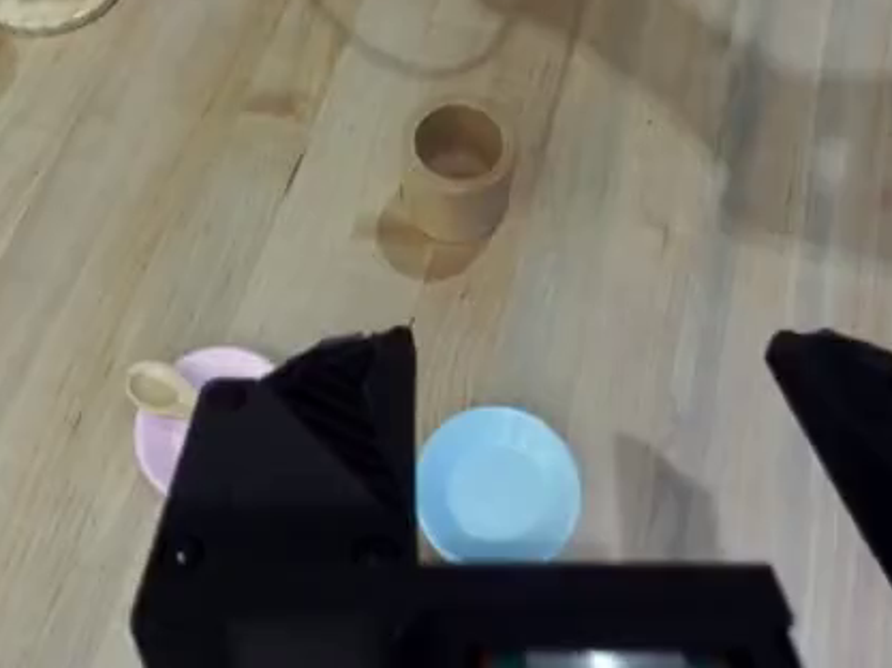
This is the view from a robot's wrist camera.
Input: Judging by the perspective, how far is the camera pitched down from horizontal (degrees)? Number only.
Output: 71
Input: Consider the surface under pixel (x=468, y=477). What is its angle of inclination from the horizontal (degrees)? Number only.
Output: 4
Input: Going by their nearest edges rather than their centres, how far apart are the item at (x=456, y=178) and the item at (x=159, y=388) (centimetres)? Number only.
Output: 13.8
